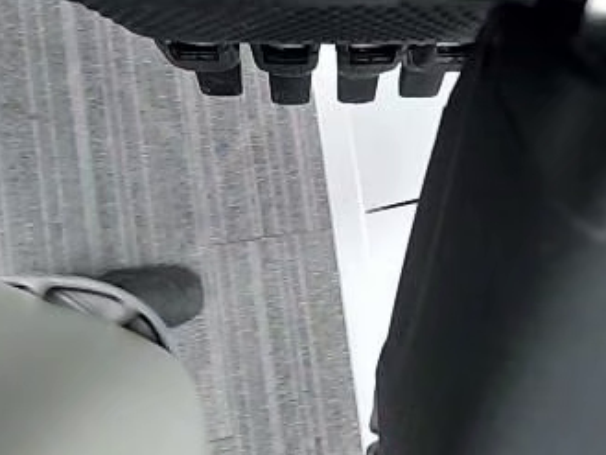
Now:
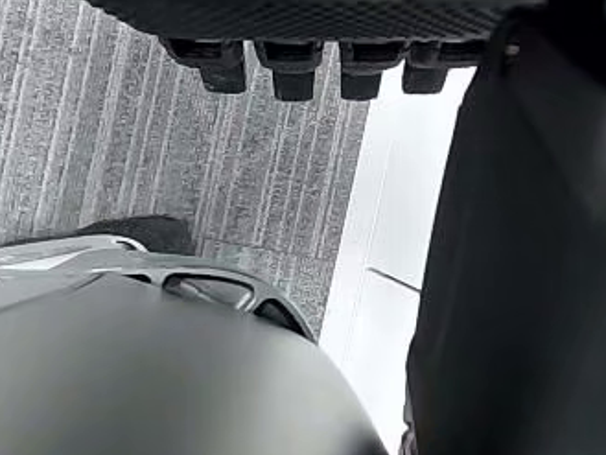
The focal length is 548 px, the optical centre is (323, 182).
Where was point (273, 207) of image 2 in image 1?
[262, 197]
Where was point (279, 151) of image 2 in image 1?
[249, 146]
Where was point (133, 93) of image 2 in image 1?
[101, 135]
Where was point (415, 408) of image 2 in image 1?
on the gripper
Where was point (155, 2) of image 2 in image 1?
on the gripper
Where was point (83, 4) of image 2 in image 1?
[29, 70]
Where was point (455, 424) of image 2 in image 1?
on the gripper
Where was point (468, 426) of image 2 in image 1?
on the gripper
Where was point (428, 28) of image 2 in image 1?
on the gripper
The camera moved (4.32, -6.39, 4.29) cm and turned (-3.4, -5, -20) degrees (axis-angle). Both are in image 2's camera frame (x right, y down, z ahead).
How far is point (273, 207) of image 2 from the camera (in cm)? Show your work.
In image 1: (262, 197)
Lens distortion: small
With the camera's turn undone = (262, 197) rotated by (3.4, 5, 20) degrees = (313, 152)
Shift in y = 152 - 207 = -55 px
Pixels from centre = 152 - 182 = -30 px
Depth = (focal length * move down - pixels from centre * move ahead) / shift = (548 * (-6.39) - (-30) * 4.29) / (-55) = (-3501.72 - (-128.7)) / (-55) = -3373.02 / (-55) = 61.3 cm
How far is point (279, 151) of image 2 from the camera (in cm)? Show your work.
In image 1: (249, 146)
Lens distortion: small
With the camera's turn undone = (249, 146) rotated by (3.4, 5, 20) degrees = (318, 99)
Shift in y = 99 - 151 = -52 px
Pixels from centre = 99 - 182 = -83 px
Depth = (focal length * move down - pixels from centre * move ahead) / shift = (548 * (-6.39) - (-83) * 4.29) / (-52) = (-3501.72 - (-356.07)) / (-52) = -3145.65 / (-52) = 60.5 cm
